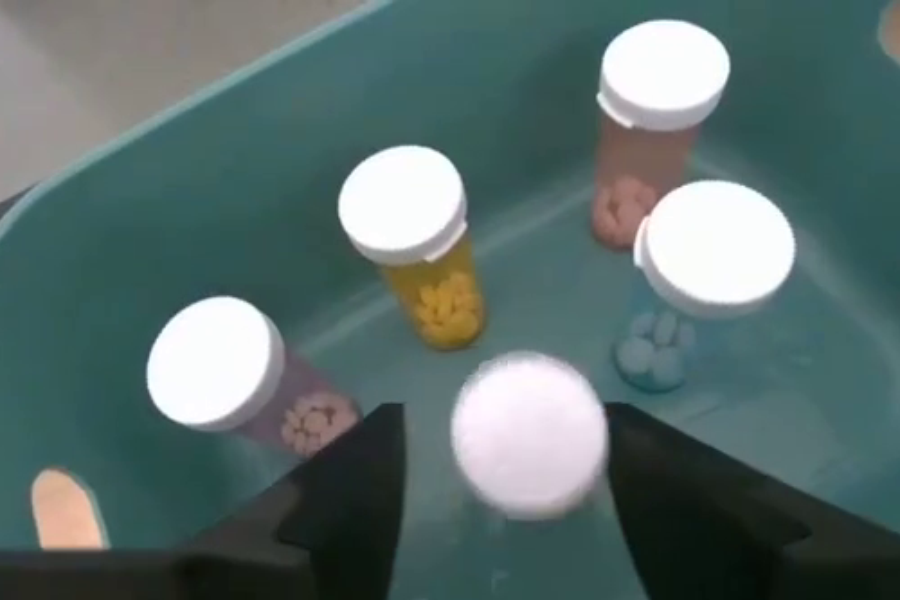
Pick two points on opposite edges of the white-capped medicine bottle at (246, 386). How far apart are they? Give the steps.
Real size ≈ 2.1 cm
Edge pixels: (206, 430), (285, 346)
Size in the image = √((285 − 206)² + (430 − 346)²) = 115 px
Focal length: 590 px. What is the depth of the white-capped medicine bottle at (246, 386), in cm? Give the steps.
Depth = focal length × real size ÷ size in the image = 590 × 2.1 ÷ 115 = 10.8 cm
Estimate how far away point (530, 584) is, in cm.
14.5
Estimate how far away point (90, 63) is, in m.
1.499
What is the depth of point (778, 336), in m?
0.159
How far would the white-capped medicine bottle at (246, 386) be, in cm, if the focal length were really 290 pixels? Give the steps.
Depth = focal length × real size ÷ size in the image = 290 × 2.1 ÷ 115 = 5.3 cm
